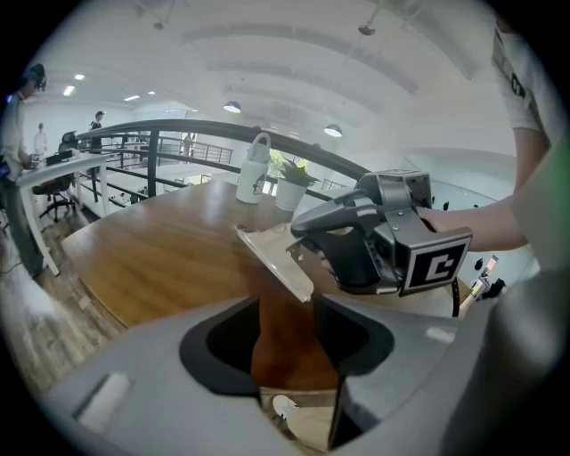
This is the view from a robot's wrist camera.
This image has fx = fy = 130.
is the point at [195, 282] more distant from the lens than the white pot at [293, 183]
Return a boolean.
False
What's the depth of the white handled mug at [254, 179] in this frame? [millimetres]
380 millimetres.
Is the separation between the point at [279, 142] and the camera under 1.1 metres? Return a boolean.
True
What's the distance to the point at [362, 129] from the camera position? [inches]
137.3 inches.
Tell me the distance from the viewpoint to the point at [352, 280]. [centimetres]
12.8 centimetres.
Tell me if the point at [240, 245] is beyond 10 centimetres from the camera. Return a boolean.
True
